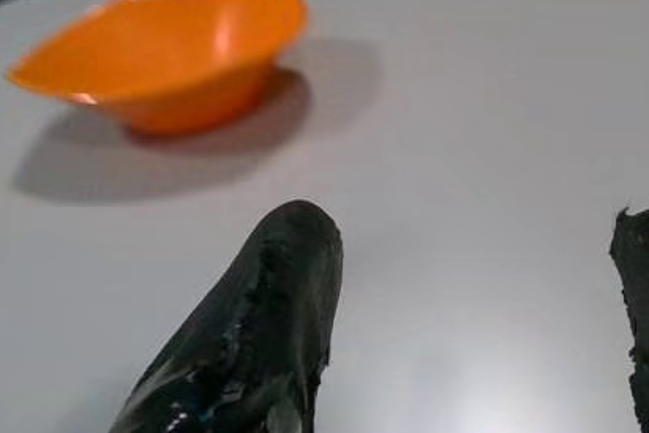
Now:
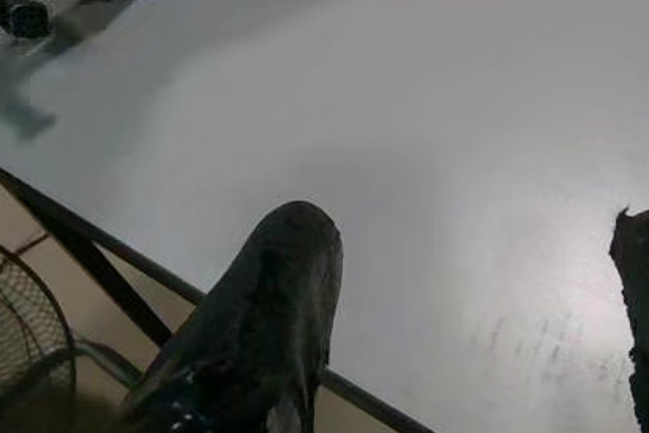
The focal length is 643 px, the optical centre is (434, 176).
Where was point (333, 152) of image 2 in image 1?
[49, 377]
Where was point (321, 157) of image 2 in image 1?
[37, 383]
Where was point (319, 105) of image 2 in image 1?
[44, 341]
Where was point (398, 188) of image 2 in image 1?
[96, 395]
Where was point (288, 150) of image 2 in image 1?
[10, 383]
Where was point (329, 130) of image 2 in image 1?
[48, 360]
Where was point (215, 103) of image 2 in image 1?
out of view
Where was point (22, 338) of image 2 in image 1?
out of view
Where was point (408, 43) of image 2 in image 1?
[124, 281]
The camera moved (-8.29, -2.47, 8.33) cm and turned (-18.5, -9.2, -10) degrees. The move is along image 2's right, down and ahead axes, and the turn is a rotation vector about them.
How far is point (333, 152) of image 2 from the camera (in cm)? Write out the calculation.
Same point in image 1: (49, 377)
Lens distortion: small
Corrected for the turn = (49, 377) rotated by (18.5, 9.2, 10) degrees = (179, 104)
Shift in x = 179 - 333 = -154 px
Pixels from centre = 179 - 434 = -255 px
Depth = (focal length * move right - pixels from centre * move ahead) / shift = (643 * (-8.29) - (-255) * 8.33) / (-154) = (-5330.47 - (-2124.15)) / (-154) = -3206.32 / (-154) = 20.8 cm
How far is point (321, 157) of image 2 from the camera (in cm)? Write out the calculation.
Same point in image 1: (37, 383)
Lens distortion: small
Corrected for the turn = (37, 383) rotated by (18.5, 9.2, 10) degrees = (169, 107)
Shift in x = 169 - 321 = -152 px
Pixels from centre = 169 - 434 = -265 px
Depth = (focal length * move right - pixels from centre * move ahead) / shift = (643 * (-8.29) - (-265) * 8.33) / (-152) = (-5330.47 - (-2207.45)) / (-152) = -3123.02 / (-152) = 20.5 cm
